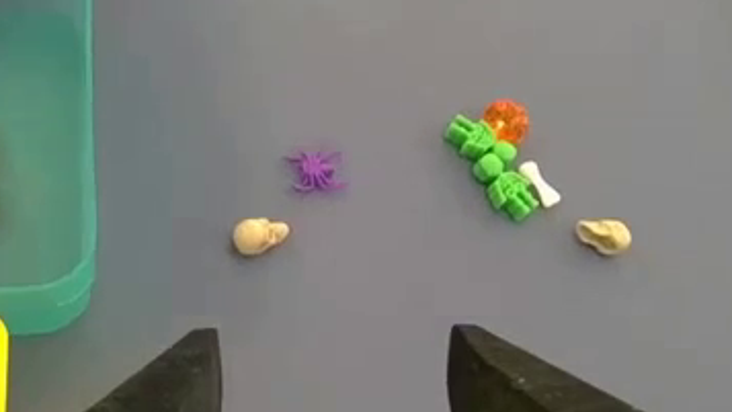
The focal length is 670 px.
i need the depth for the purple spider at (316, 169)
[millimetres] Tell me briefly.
It's roughly 312 millimeters from the lens.
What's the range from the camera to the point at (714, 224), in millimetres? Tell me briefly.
Roughly 367 millimeters.
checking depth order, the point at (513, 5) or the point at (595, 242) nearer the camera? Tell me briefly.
The point at (595, 242) is closest.
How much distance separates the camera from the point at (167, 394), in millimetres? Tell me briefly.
75 millimeters, roughly.
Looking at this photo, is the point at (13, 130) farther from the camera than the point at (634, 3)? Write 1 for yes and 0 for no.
0
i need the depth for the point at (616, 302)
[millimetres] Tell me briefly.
I'd estimate 326 millimeters.
